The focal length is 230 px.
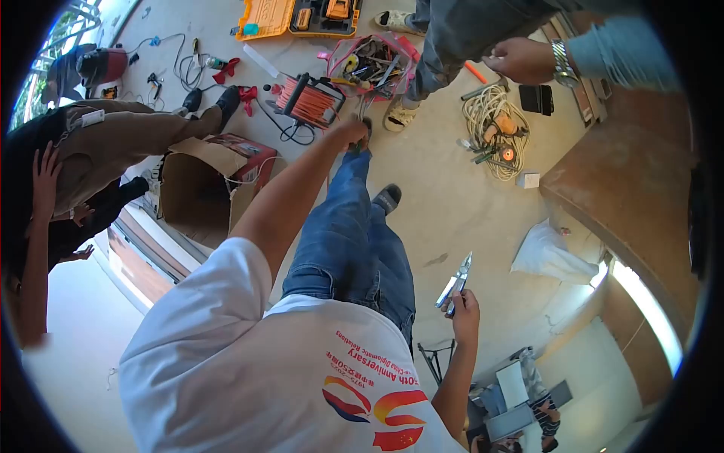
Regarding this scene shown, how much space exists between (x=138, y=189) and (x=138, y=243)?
0.496 m

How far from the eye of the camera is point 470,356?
0.373 m

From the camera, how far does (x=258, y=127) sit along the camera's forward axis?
1054 mm

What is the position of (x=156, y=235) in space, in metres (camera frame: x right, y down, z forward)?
(-1.405, 0.096, 1.220)

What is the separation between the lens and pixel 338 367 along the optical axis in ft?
0.879

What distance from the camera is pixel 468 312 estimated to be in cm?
41.6

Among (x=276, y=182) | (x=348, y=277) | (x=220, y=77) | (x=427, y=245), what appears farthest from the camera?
(x=427, y=245)

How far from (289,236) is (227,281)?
148mm

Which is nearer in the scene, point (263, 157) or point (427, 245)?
point (263, 157)

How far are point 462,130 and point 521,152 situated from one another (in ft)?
1.331

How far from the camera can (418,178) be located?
46.29 inches

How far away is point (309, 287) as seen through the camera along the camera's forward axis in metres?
0.466

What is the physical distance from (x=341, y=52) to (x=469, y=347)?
3.485 feet

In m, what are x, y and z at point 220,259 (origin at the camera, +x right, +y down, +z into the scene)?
(-0.139, 0.039, 0.213)

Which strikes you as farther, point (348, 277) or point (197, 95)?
point (197, 95)

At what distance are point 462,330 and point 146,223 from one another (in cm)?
192.4

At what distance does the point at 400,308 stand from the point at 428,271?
1.035 meters

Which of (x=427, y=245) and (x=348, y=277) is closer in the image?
(x=348, y=277)

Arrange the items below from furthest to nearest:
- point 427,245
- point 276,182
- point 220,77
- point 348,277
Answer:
point 427,245 → point 220,77 → point 348,277 → point 276,182

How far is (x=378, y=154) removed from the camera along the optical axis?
110.1 cm

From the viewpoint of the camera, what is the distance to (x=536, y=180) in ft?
3.394

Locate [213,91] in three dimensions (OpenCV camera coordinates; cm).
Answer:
(-75.0, -70.4, 93.7)

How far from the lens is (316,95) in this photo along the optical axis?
2.443 feet
